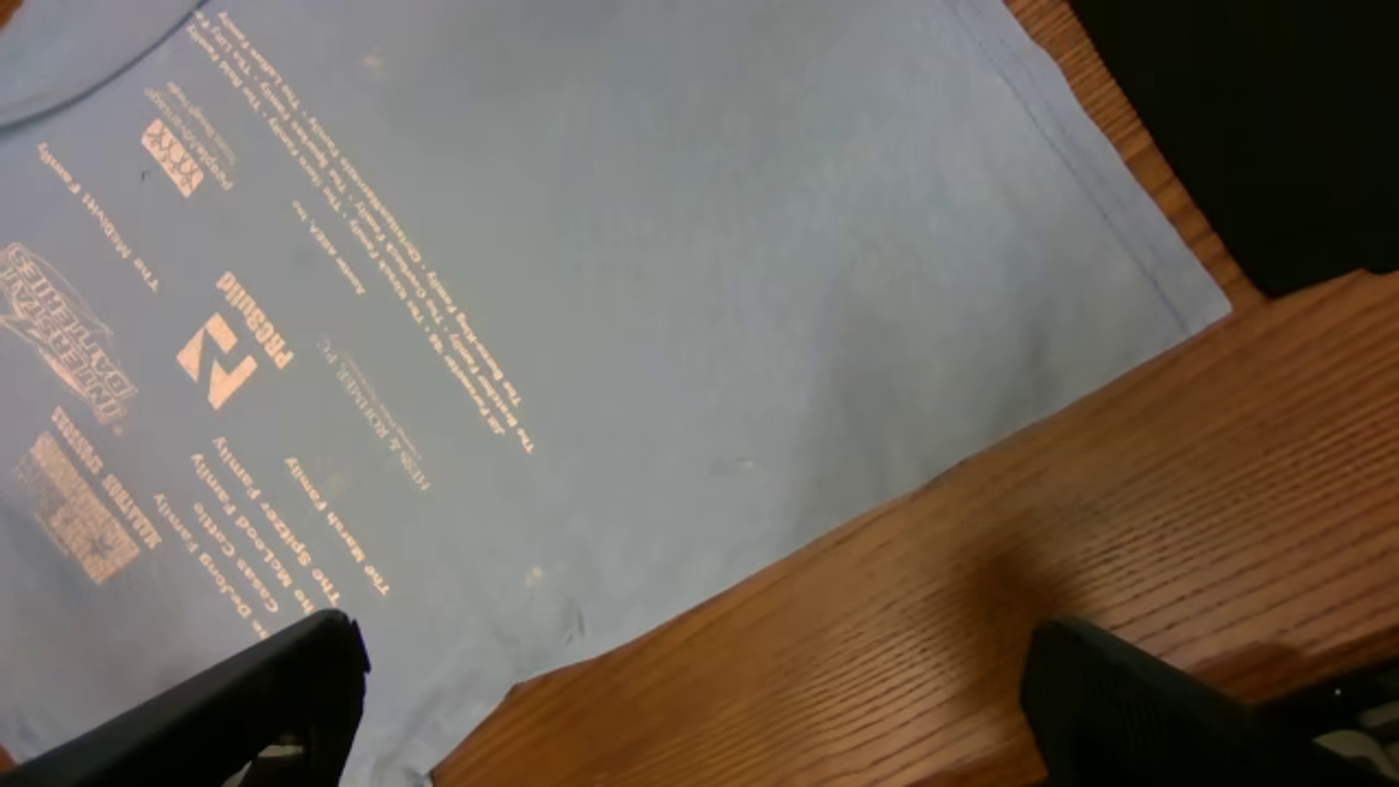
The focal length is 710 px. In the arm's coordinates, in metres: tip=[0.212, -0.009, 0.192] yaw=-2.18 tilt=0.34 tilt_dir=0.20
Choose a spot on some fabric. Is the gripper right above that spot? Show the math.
Fabric: pixel (527, 294)
Going straight down, the gripper lands at: (820, 383)
Error right in the image: about -0.129 m
Error up in the image: about 0.033 m
Image right, in the arm's axes = (cos(yaw), sin(yaw)) = (cos(-2.18), sin(-2.18)) = (-0.572, -0.820)
Image up, in the arm's axes = (-sin(yaw), cos(yaw)) = (0.820, -0.572)
Move = error right * image right + error up * image up = -0.129 * (-0.572, -0.820) + 0.033 * (0.820, -0.572) = (0.101, 0.087) m
New position = tip + move = (0.212, -0.009) + (0.101, 0.087) = (0.313, 0.078) m
Length of the move = sqrt(0.101^2 + 0.087^2) = 0.133 m
Lined up (within 0.02 m)? 0.133 >= 0.02, so no
